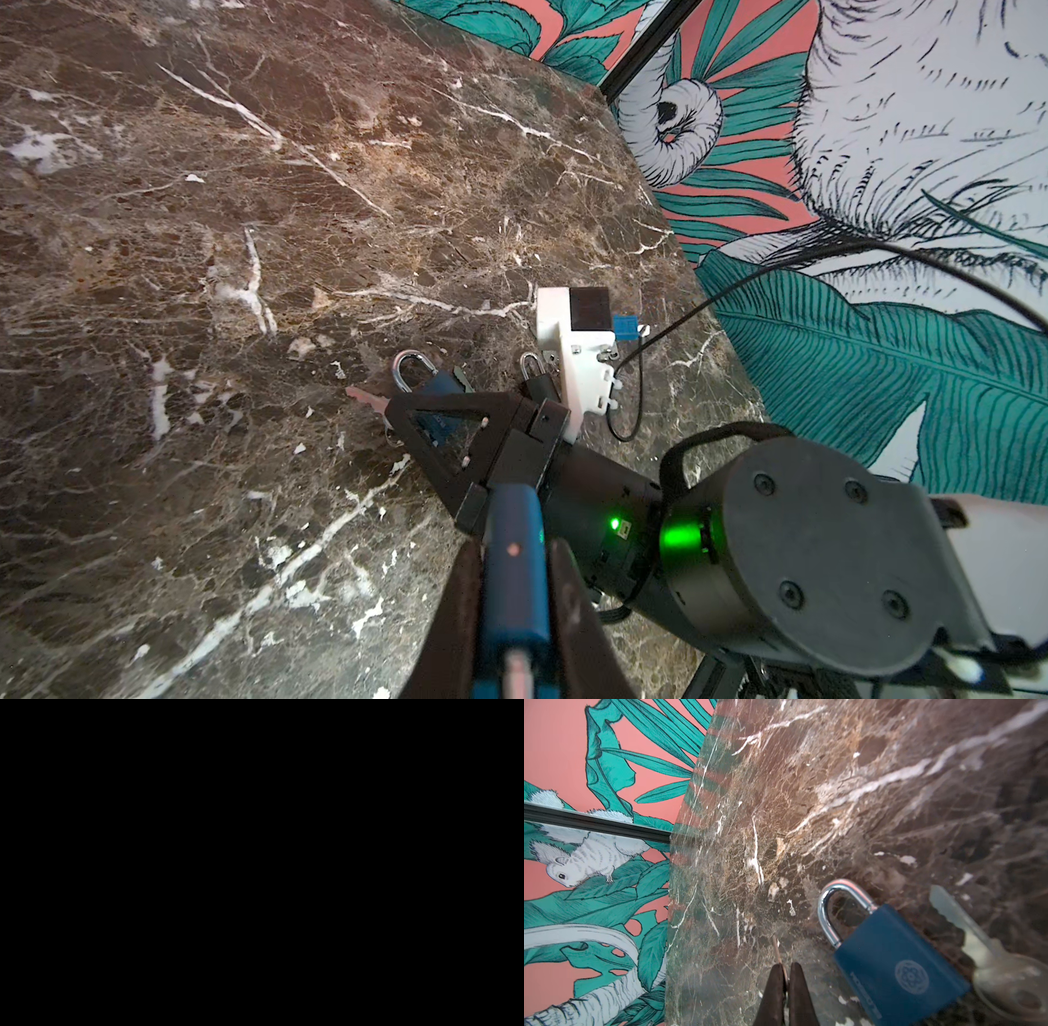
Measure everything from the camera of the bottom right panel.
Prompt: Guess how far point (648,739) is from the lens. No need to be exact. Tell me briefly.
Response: Around 40 cm.

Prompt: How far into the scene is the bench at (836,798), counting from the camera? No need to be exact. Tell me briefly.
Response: 12 cm from the camera.

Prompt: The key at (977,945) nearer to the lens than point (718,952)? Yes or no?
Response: Yes.

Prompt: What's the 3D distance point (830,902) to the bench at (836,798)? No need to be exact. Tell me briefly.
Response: Looks like 6 cm.

